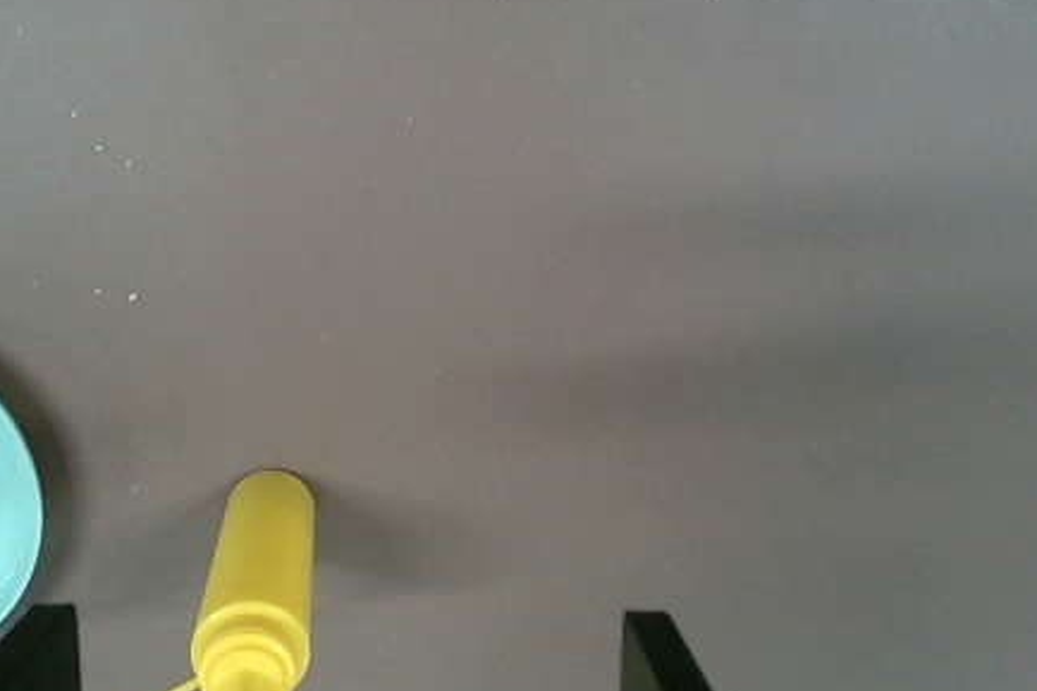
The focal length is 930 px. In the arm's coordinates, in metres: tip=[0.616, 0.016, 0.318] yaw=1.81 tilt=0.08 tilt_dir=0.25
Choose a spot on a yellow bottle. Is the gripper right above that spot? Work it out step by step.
Yellow bottle: at (254, 618)
Spot straight below the gripper: (393, 288)
Offset right in the image ≈ -0.054 m
Offset up in the image ≈ -0.105 m
Image right, in the arm's axes = (cos(yaw), sin(yaw)) = (cos(1.81), sin(1.81)) = (-0.237, 0.972)
Image up, in the arm's axes = (-sin(yaw), cos(yaw)) = (-0.972, -0.237)
Move = offset right · image right + offset up · image up = -0.054 · (-0.237, 0.972) + (-0.105) · (-0.972, -0.237) = (0.115, -0.028) m
Target = tip + move = (0.616, 0.016) + (0.115, -0.028) = (0.731, -0.012) m
Length of the move = √(0.115² + (-0.028)²) = 0.118 m
Lined up (within 0.02 m)? 0.118 ≥ 0.02, so no
